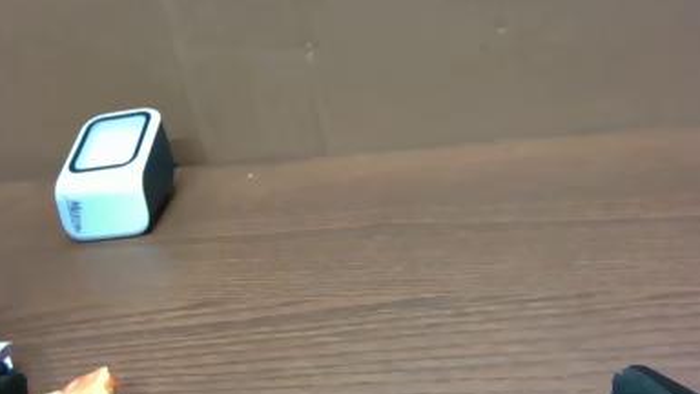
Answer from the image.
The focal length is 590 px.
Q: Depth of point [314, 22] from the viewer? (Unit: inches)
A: 23.3 inches
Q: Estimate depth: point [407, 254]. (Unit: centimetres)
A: 45.8 centimetres
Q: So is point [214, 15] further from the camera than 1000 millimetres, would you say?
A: No
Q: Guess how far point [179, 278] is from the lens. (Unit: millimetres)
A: 479 millimetres
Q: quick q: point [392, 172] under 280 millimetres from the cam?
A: No
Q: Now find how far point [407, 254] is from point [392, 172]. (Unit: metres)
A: 0.146 metres
